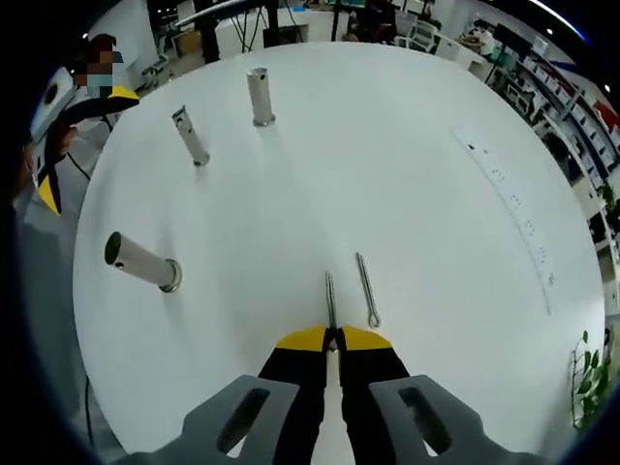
Who's closer to the camera, the thin silver cotter pin at (329, 295) or point (234, 189)? -> the thin silver cotter pin at (329, 295)
Find the depth of point (400, 228). Round it. -> 15 centimeters
Range to point (194, 146)? Round it. -> 15 centimeters
Which lies at a shorter distance from the camera: point (312, 98) or point (267, 263)? -> point (267, 263)
Distance between point (267, 263) and the thin silver cotter pin at (329, 295) please
Round it. -> 5 centimeters
camera to point (338, 190) distance pls
Round it. -> 16 centimeters
Point (410, 111): more than 10 centimeters from the lens or not? -> yep
